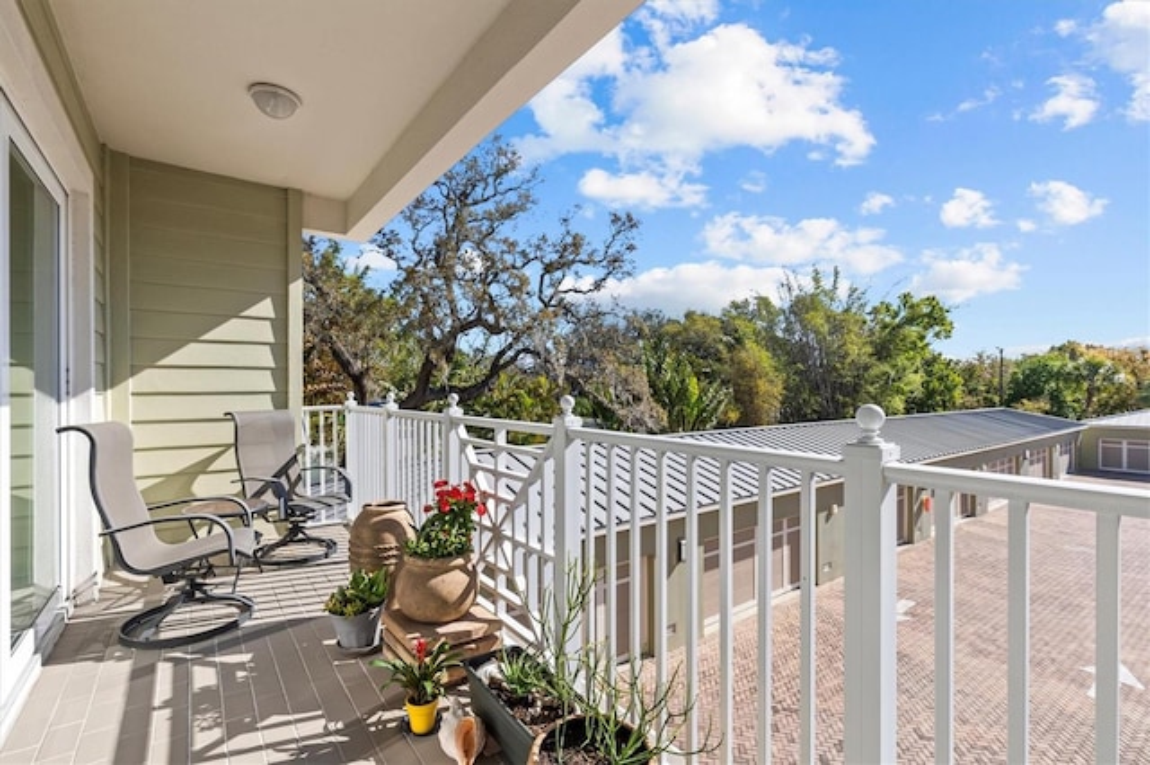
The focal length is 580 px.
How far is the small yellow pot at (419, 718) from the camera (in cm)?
202.0
